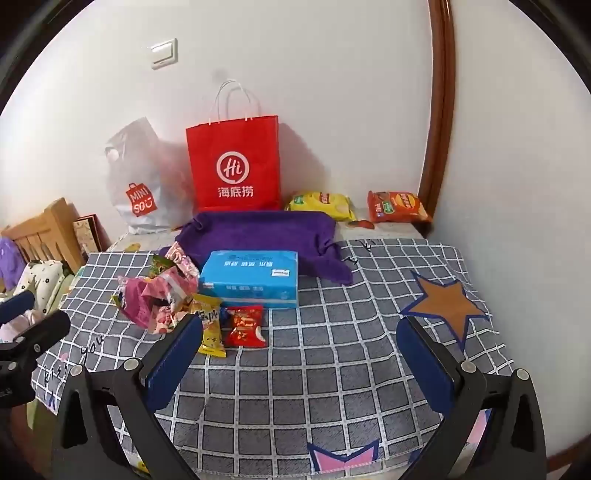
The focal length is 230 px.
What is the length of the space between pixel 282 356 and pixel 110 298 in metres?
0.38

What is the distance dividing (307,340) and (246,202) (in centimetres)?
39.6

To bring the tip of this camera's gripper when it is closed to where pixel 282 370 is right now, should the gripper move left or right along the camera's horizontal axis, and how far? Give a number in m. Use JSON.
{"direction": "left", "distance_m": 0.023}

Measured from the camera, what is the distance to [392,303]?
35.5 cm

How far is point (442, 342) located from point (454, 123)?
0.59 meters

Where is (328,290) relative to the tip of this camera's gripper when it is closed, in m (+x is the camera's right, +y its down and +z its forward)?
(0.048, 0.031, 0.258)

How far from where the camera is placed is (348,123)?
55.6 cm

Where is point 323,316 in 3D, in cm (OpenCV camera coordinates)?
(3.6, 10.1, 34.0)

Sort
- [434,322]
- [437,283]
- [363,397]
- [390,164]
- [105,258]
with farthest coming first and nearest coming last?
1. [390,164]
2. [105,258]
3. [437,283]
4. [434,322]
5. [363,397]

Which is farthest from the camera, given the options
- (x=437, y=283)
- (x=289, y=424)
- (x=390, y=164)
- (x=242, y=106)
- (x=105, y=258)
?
(x=390, y=164)

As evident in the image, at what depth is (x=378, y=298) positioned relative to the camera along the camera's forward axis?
36.6 cm

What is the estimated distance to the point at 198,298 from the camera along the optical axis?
10.58 inches

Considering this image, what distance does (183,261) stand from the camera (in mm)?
383

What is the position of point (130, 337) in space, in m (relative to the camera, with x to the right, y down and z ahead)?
(-0.272, 0.138, 0.272)

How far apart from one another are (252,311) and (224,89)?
1.844 feet

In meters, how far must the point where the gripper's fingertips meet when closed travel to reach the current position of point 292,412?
0.17

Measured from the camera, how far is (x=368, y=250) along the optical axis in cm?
48.2

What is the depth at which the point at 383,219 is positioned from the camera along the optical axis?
608mm

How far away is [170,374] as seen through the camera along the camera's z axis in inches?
2.72

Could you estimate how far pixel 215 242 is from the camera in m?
0.51

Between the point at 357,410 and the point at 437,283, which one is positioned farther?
the point at 437,283

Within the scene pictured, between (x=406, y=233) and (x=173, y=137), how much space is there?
0.72m

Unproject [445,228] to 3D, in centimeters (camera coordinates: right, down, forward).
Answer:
(44.7, -7.0, 59.5)

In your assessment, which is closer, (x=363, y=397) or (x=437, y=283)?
(x=363, y=397)

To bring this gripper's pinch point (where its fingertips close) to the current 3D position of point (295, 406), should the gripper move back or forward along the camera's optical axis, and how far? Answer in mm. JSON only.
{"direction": "forward", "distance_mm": 94}

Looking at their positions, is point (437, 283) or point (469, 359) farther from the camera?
point (437, 283)

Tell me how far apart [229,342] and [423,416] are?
27.8 centimetres
